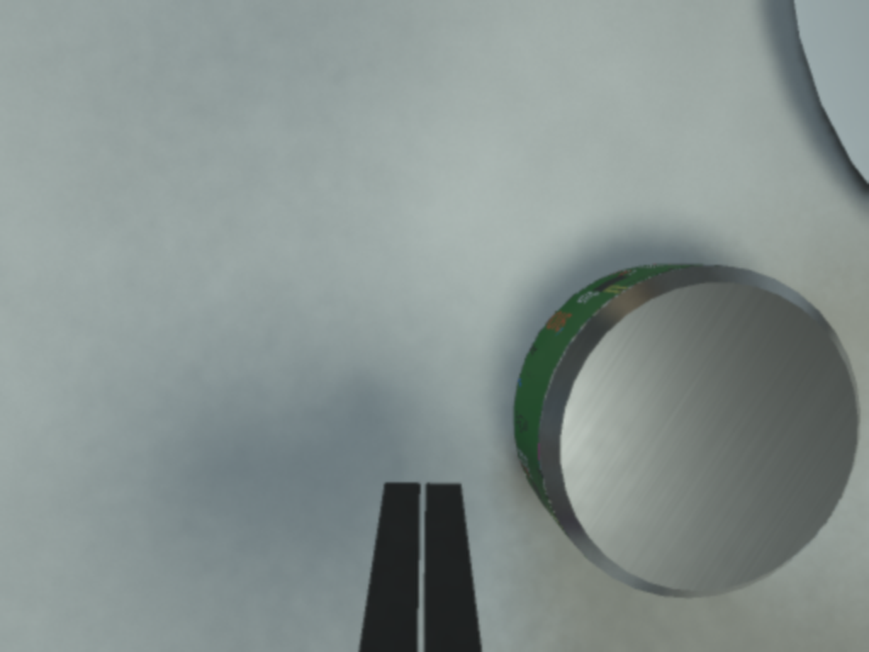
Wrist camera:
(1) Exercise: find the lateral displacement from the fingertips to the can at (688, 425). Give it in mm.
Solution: Right: 64 mm.
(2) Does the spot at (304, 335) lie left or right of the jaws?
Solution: Left.
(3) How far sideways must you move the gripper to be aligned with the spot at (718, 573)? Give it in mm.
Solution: Right: 73 mm.
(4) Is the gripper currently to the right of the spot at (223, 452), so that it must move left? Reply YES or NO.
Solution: YES.
